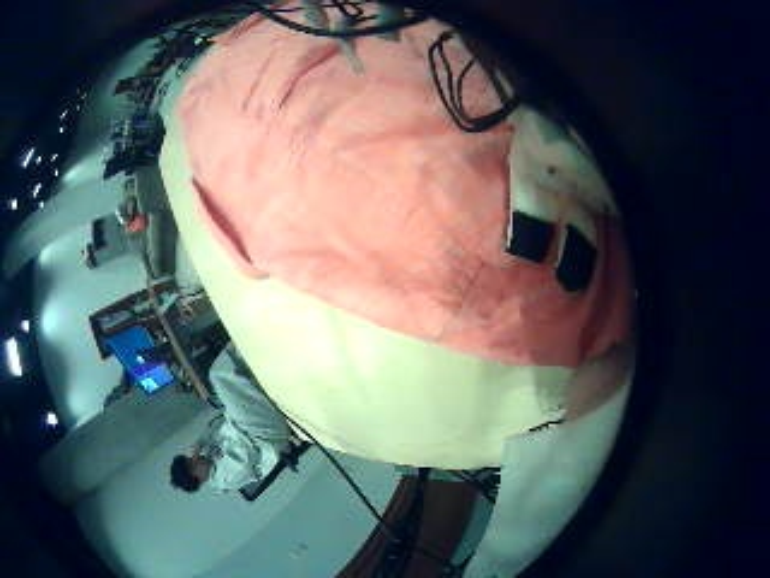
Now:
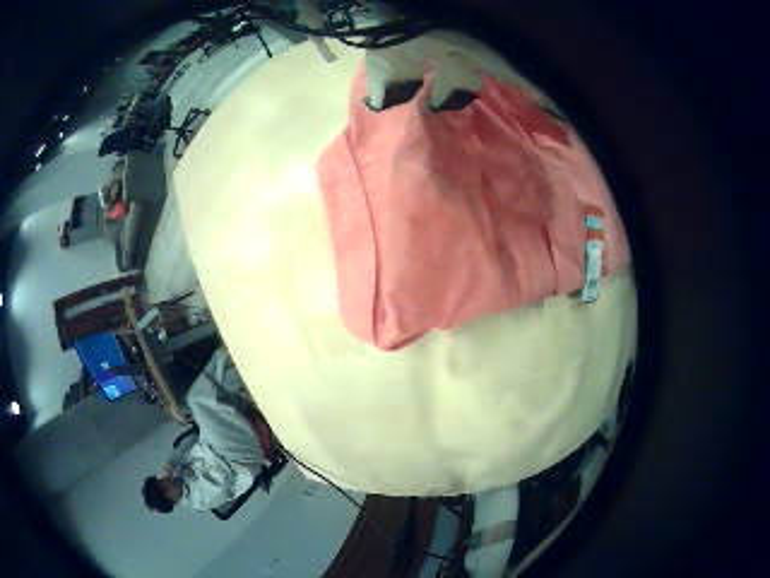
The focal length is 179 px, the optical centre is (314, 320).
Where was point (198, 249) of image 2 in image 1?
[176, 204]
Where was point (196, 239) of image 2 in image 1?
[174, 197]
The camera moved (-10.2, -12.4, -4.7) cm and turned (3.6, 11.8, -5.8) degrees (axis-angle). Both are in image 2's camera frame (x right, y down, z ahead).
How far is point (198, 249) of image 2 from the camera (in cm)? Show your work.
Match in image 1: (176, 204)
Lens distortion: too large to triangulate
Depth by eye ≈ 26.2 cm
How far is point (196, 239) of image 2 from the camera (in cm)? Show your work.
Match in image 1: (174, 197)
Lens distortion: too large to triangulate
Depth by eye ≈ 25.8 cm
